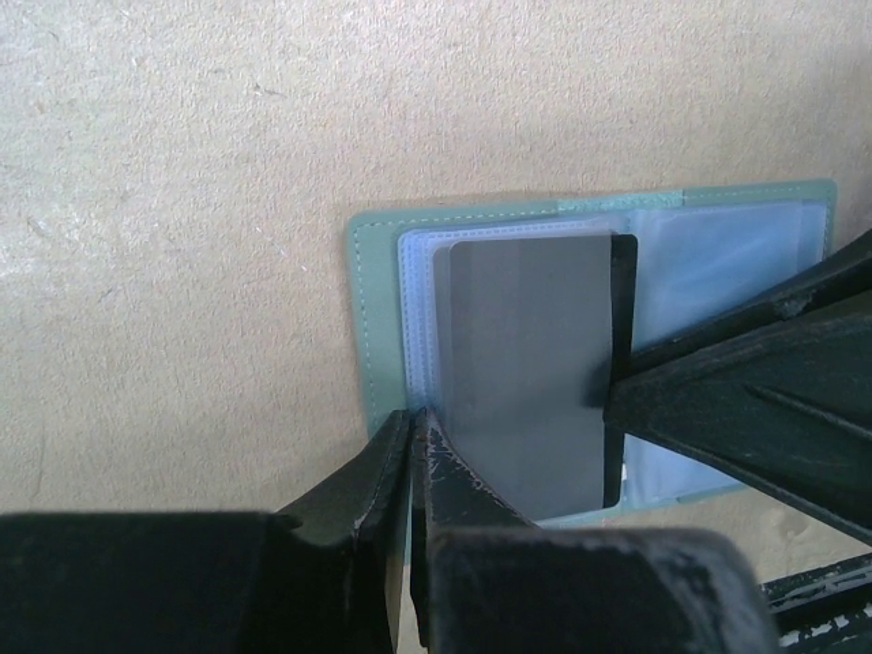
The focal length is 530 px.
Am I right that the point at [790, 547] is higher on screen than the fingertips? No.
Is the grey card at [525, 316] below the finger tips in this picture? No.
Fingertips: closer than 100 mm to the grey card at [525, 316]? Yes.
